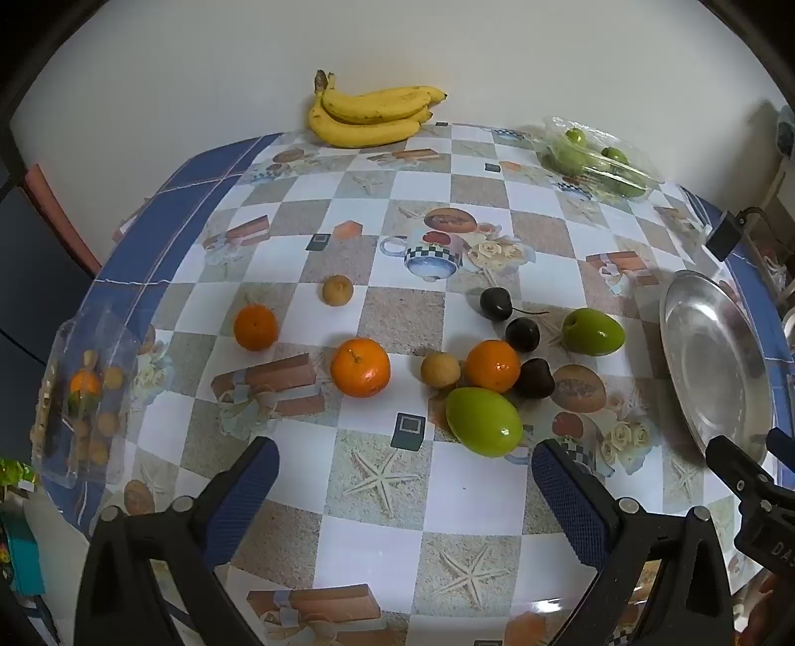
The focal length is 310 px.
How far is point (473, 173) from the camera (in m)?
0.332
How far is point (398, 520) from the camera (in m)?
0.177
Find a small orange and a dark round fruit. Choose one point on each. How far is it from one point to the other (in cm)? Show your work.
Small orange: pixel (255, 321), depth ≈ 21.5 cm
Dark round fruit: pixel (522, 335), depth ≈ 21.2 cm
Difference across the image ≈ 20.2 cm
Depth difference = 21.5 - 21.2 = 0.3 cm
Distance = √(difference across the image² + depth difference²) = √(20.2² + 0.3²) = 20.2 cm
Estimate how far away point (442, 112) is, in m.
0.403
